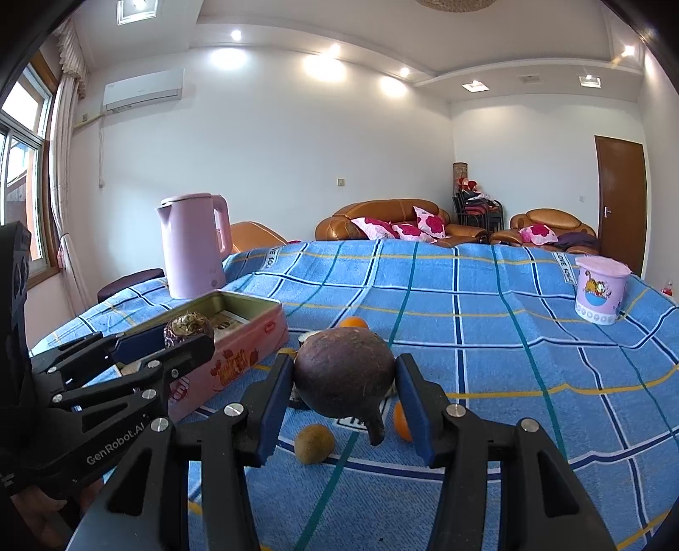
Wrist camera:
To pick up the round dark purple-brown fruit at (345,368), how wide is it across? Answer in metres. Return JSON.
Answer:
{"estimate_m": 0.043}
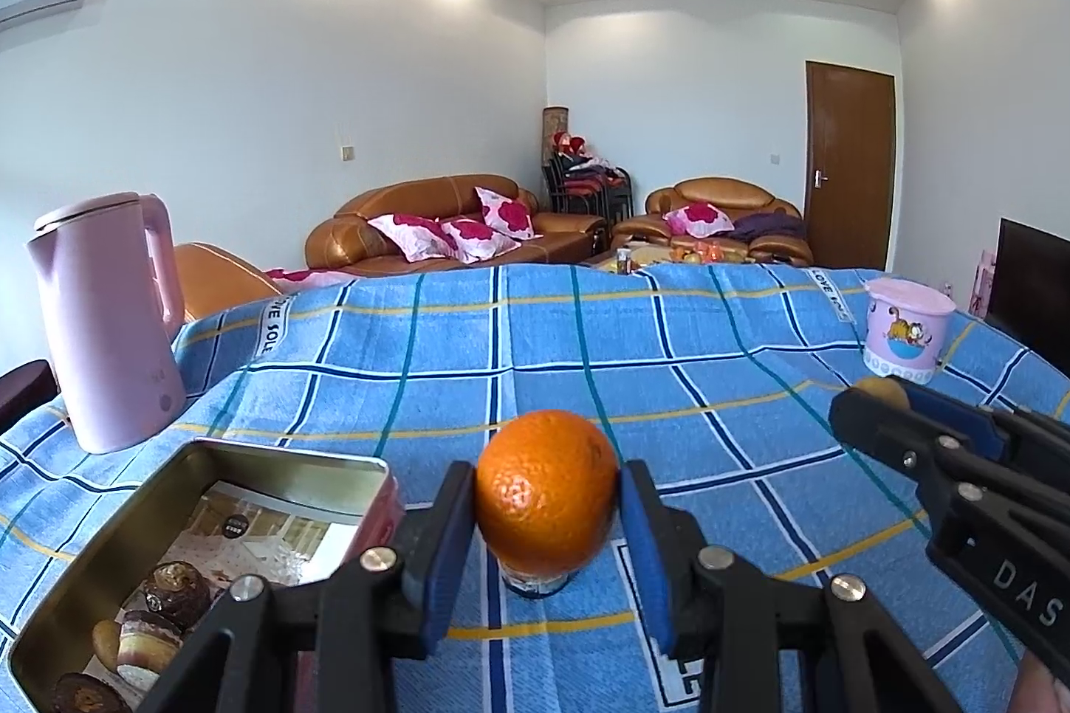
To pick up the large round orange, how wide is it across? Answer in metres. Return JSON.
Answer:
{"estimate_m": 0.035}
